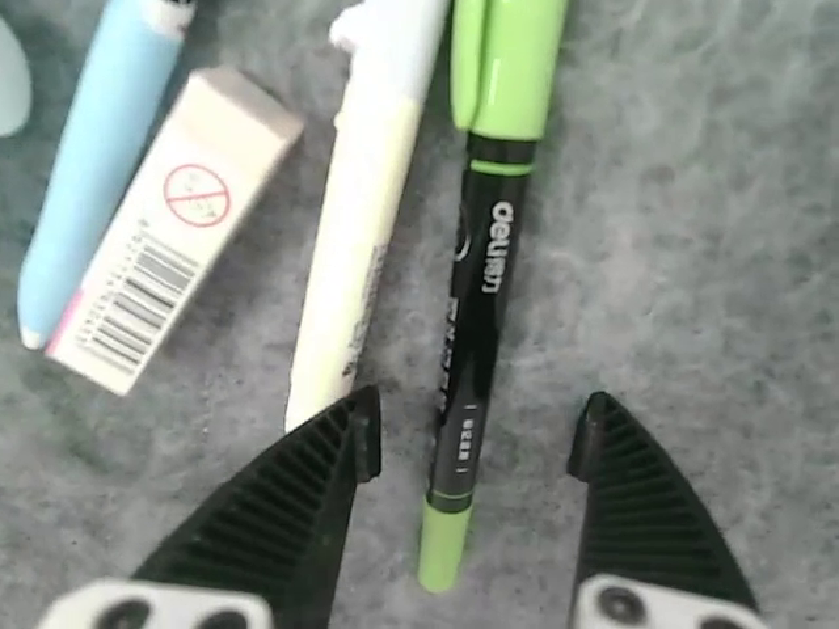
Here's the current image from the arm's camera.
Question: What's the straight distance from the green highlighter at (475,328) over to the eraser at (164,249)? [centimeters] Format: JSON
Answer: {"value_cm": 5.4}

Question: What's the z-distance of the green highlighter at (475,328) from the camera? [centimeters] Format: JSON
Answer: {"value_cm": 10.6}

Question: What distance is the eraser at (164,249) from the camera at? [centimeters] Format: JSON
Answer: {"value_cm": 9.6}

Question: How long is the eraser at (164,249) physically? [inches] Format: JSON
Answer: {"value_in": 2.4}

